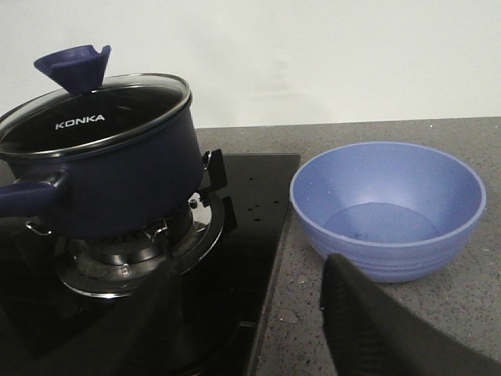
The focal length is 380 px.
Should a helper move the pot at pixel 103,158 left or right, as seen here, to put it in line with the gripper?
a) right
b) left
a
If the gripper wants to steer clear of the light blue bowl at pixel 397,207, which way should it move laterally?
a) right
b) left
b
